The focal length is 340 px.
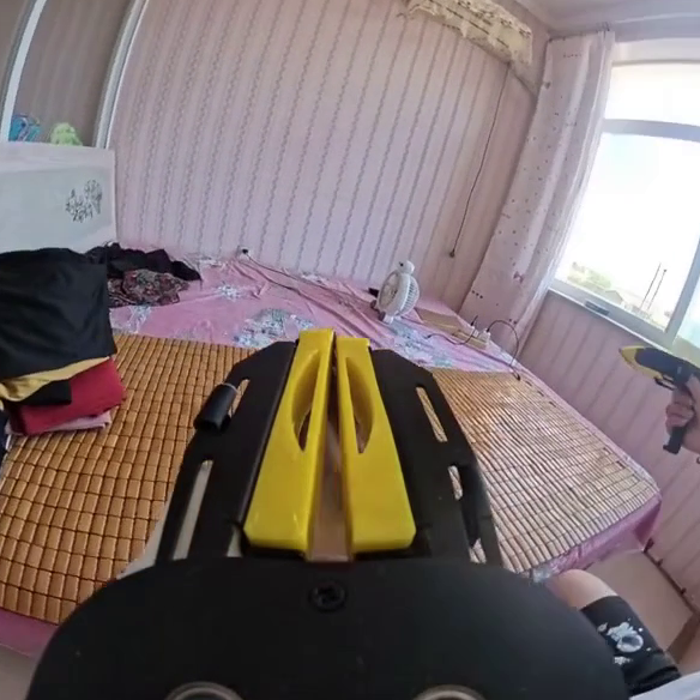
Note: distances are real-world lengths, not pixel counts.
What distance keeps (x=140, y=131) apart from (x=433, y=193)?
76.57 inches

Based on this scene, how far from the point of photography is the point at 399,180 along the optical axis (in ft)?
6.818

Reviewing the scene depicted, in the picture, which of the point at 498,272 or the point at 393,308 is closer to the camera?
the point at 393,308

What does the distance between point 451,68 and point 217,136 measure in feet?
5.266

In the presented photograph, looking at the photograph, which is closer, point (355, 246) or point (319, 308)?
point (319, 308)

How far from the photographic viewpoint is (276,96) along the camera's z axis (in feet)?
5.338

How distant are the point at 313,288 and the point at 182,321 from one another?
892 millimetres

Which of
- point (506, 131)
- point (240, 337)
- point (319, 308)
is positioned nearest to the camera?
point (240, 337)

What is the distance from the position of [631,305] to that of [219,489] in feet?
7.964

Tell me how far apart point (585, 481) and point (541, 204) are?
183.6 centimetres

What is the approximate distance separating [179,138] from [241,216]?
2.063 feet

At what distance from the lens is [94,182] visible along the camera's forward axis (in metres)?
1.280

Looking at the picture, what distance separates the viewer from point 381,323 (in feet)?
5.303

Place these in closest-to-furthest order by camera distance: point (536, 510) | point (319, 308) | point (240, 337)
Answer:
point (536, 510)
point (240, 337)
point (319, 308)

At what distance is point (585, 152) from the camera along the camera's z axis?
166.8 cm

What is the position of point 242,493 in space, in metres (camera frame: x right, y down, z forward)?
(-0.023, 0.031, 0.067)

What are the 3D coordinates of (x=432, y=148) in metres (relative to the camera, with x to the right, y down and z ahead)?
(0.565, -1.355, 2.002)

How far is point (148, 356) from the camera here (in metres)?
0.813

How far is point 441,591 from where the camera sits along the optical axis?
0.159ft

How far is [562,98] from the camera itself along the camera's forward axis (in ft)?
5.625

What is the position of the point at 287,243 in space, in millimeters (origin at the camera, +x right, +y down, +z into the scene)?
(-413, -694, 2130)

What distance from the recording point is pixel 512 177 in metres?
2.193

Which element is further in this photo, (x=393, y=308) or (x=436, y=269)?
(x=436, y=269)
